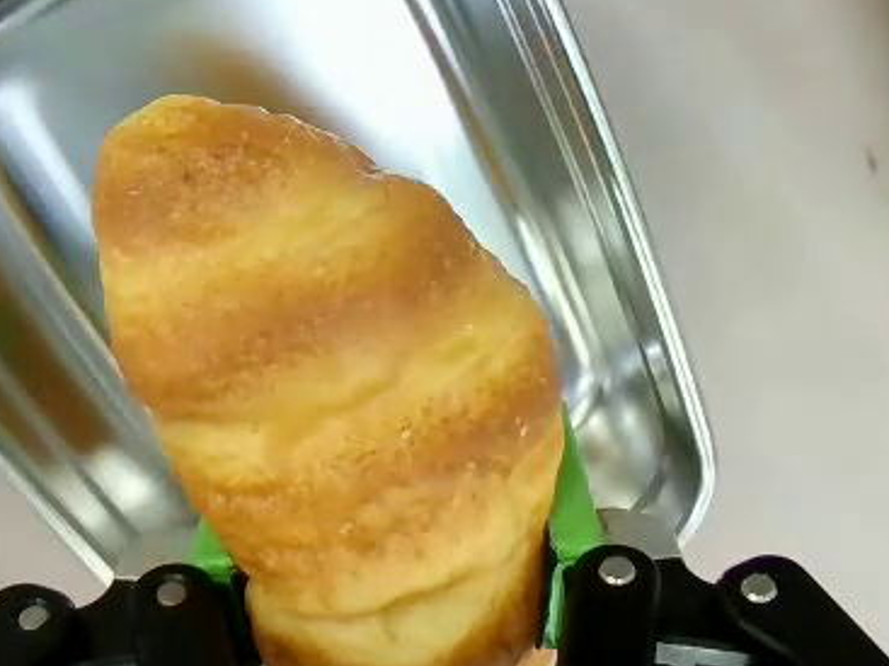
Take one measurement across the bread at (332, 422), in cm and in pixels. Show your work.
Actual span ≈ 5.2 cm
Edges: (187, 495), (543, 318)
Span in the image = √((543 - 187)² + (495 - 318)²) = 398 px
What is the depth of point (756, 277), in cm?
23.0
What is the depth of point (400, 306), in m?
0.10
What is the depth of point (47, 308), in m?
0.20
